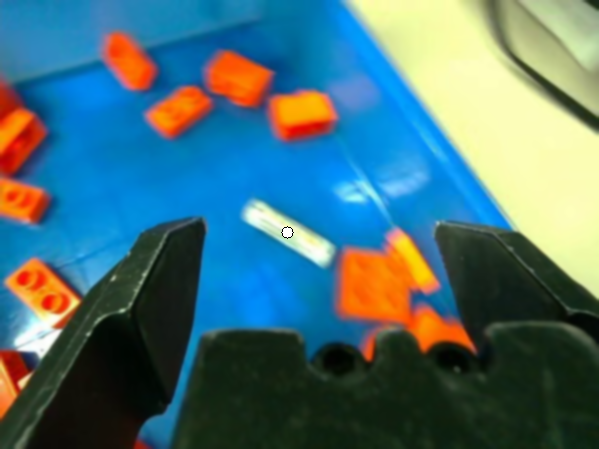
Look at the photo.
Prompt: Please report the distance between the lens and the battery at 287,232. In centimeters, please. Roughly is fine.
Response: 19 centimetres

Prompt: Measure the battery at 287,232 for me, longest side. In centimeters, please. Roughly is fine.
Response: 5 centimetres

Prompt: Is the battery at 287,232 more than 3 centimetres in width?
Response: No

